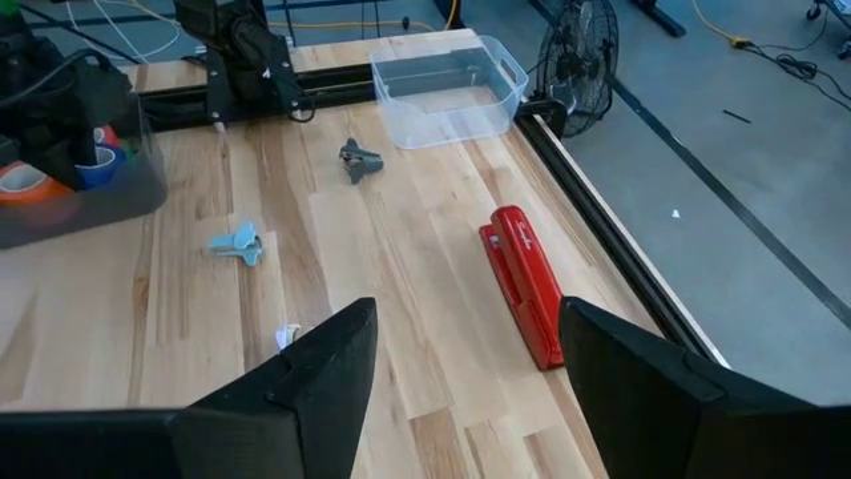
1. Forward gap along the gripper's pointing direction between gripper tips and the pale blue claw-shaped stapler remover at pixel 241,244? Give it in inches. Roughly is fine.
approximately 13 inches
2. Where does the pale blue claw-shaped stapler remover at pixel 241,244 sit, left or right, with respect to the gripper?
left
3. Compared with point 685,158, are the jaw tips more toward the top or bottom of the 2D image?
bottom
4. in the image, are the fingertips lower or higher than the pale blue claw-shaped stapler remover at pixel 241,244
lower
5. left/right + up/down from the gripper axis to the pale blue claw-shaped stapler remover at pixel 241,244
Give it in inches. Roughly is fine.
8 inches to the left / 4 inches down
